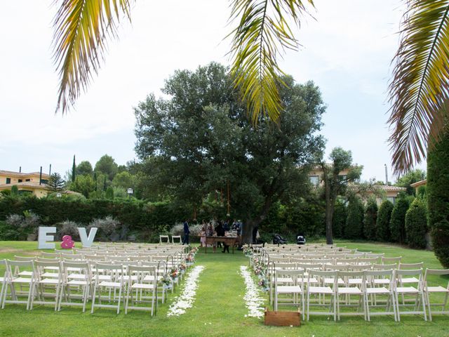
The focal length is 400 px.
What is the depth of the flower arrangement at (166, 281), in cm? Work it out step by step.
Edge pixels: (163, 275), (170, 288)
True size ≈ 31.3 cm
Apparent size = √((170 - 163)² + (288 - 275)²) = 15 px
Distance from the camera = focal length × true size / apparent size = 400 × 31.3 / 15 = 834.7 cm
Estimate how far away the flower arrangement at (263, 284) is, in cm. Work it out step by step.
Edge pixels: (263, 278), (263, 291)
True size ≈ 27.9 cm
Apparent size = 291 - 278 = 13 px
Distance from the camera = focal length × true size / apparent size = 400 × 27.9 / 13 = 858.5 cm
